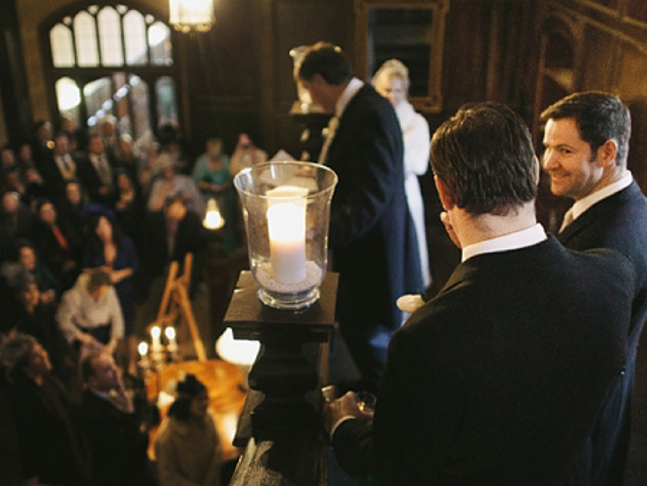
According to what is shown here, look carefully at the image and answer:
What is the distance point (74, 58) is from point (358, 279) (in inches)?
277

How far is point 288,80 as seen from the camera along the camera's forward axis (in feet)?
26.1

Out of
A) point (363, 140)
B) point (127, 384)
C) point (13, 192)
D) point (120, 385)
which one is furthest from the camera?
point (13, 192)

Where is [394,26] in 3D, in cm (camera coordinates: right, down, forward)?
(70, -216, 762)

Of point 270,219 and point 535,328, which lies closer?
point 535,328

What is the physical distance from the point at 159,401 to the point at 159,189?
6.62 feet

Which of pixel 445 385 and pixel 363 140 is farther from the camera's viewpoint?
pixel 363 140

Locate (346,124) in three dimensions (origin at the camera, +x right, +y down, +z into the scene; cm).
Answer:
(8, -40, 256)

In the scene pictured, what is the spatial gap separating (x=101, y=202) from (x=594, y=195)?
5532 millimetres

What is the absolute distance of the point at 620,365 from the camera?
1.29 meters

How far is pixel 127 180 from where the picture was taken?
21.1 ft

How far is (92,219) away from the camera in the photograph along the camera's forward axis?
513cm

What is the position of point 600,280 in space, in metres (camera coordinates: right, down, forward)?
(0.45, 0.06, 1.26)

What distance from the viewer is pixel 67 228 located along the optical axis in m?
5.61

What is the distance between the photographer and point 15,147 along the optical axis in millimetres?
8013

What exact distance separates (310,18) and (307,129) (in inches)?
172

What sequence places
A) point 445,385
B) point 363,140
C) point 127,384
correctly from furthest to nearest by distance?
1. point 127,384
2. point 363,140
3. point 445,385

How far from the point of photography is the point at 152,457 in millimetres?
4612

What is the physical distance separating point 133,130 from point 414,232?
843 centimetres

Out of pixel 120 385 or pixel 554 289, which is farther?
pixel 120 385

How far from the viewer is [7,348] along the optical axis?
388 cm

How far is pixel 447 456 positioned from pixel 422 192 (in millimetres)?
3710

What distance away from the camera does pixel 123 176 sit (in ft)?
21.1
